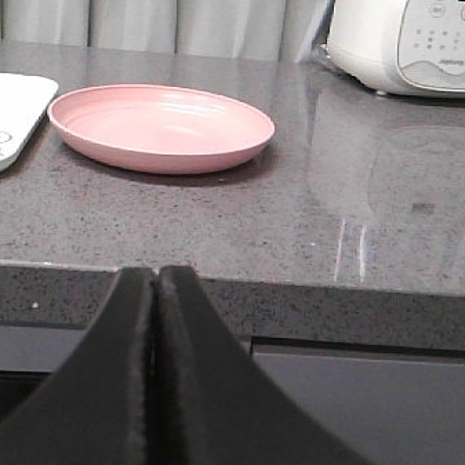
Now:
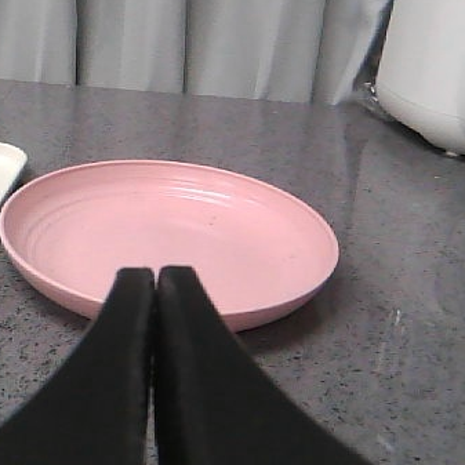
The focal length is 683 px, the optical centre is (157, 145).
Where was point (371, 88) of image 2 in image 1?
[326, 49]
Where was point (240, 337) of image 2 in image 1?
[207, 177]
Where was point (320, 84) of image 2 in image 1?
[286, 46]
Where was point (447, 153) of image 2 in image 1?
[378, 93]
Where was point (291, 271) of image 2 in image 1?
[244, 146]
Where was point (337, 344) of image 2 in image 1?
[269, 183]
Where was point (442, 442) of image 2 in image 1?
[324, 221]
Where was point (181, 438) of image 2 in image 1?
on the gripper
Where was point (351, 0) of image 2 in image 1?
out of view
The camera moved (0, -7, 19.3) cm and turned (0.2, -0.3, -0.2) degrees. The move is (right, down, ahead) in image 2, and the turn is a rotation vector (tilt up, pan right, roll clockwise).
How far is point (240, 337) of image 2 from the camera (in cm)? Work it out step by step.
Same point in image 1: (207, 177)
Lens distortion: small
Without the rotation = (207, 177) rotated by (-0.2, 0.3, 0.2) degrees = (210, 180)
Disparity in y = 180 − 337 = -157 px
Pixels from centre = 180 − 145 = 35 px
Depth = (focal length × move down − pixels from centre × move ahead) / disparity = (683 × (-7) − 35 × 19.3) / (-157) = (-4781 − 675.5) / (-157) = -5456.5 / (-157) = 34.8 cm
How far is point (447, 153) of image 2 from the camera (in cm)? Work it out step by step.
Same point in image 1: (378, 93)
Lens distortion: small
Without the rotation = (378, 93) rotated by (-0.2, 0.3, 0.2) degrees = (382, 96)
Disparity in x = 382 − 447 = -65 px
Pixels from centre = 382 − 157 = 225 px
Depth = (focal length × move right − pixels from centre × move ahead) / disparity = (683 × 0 − 225 × 19.3) / (-65) = (0 − 4342.5) / (-65) = -4342.5 / (-65) = 66.8 cm
